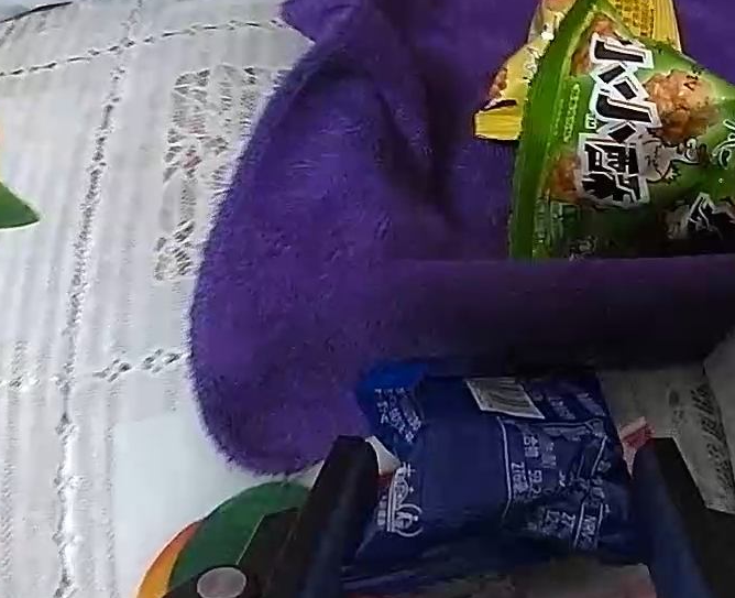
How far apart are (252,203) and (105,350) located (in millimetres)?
58

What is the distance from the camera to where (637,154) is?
138 millimetres

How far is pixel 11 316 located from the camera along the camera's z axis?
0.168 meters

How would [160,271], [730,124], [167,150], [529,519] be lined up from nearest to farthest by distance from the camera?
[529,519], [730,124], [160,271], [167,150]

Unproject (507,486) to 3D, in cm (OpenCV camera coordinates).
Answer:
(2.0, 2.8, 9.6)

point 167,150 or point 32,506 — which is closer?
point 32,506

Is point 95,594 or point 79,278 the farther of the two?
point 79,278

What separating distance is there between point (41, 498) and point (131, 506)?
0.025 metres

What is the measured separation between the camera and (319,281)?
127 mm

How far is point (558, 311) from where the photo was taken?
0.408 feet

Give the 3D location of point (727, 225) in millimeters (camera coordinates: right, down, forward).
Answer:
(76, -16, 129)

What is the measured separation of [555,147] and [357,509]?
9.3 cm

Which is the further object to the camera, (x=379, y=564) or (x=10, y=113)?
(x=10, y=113)

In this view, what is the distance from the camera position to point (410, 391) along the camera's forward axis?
0.114 metres

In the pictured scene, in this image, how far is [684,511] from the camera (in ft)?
0.271

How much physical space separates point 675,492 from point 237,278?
9.0 cm

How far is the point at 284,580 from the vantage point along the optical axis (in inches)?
3.07

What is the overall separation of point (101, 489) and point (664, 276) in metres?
0.131

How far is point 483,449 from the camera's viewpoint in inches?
3.96

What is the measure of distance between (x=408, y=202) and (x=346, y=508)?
0.071 metres

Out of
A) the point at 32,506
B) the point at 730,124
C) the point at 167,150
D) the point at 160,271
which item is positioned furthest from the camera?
the point at 167,150

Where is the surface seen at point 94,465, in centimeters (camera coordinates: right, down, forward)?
(-6.5, 3.8, 14.7)

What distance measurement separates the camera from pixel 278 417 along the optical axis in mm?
136
